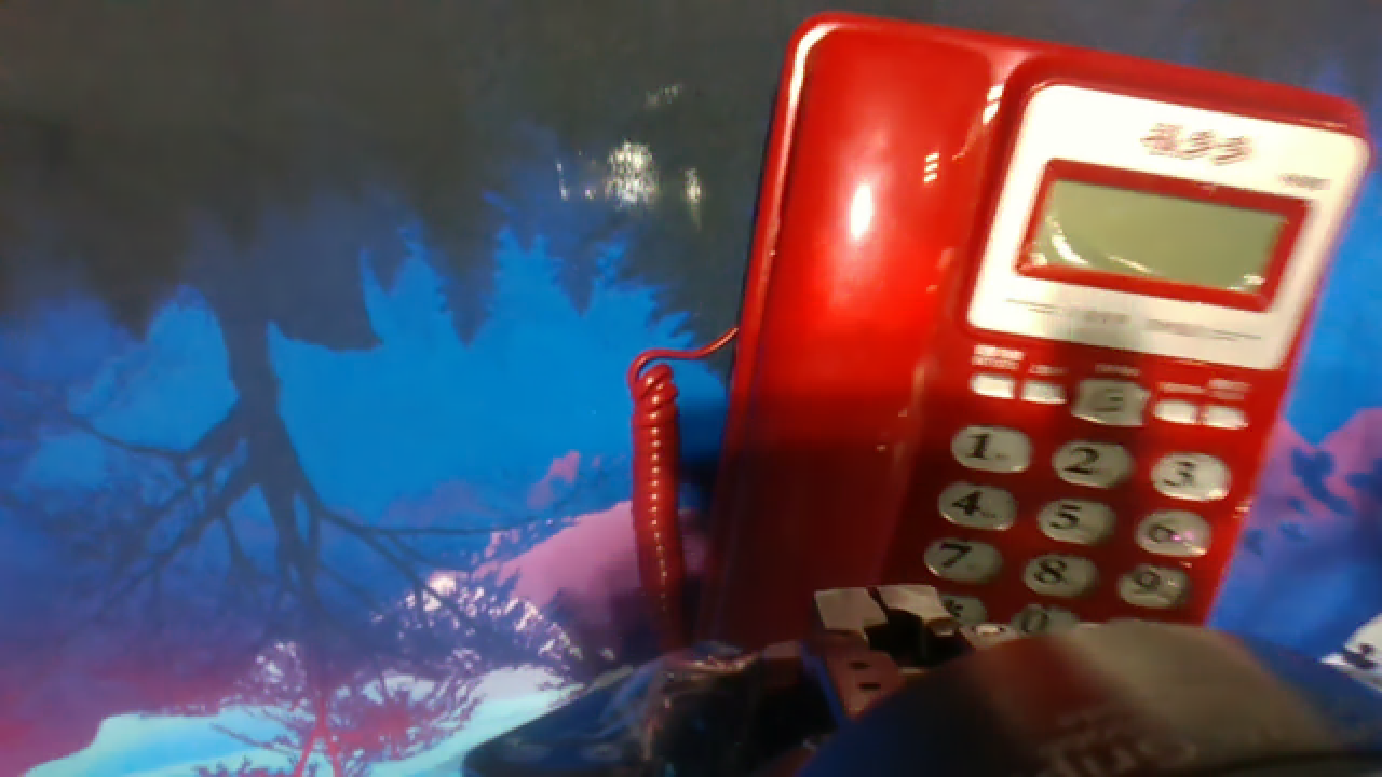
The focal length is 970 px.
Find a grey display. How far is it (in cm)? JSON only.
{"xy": [1160, 229], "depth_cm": 27.1}
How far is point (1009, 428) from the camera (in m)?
0.29
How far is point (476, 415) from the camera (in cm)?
32.9
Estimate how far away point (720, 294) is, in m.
0.33
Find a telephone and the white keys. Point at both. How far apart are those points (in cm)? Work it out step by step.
Telephone: at (1037, 370), depth ≈ 28.4 cm
White keys: at (1074, 519), depth ≈ 29.7 cm
Difference in the image plane ≈ 4.7 cm
Depth difference = 29.7 - 28.4 = 1.3 cm
Distance = sqrt(difference in the image plane^2 + depth difference^2) = sqrt(4.7^2 + 1.3^2) = 4.9 cm
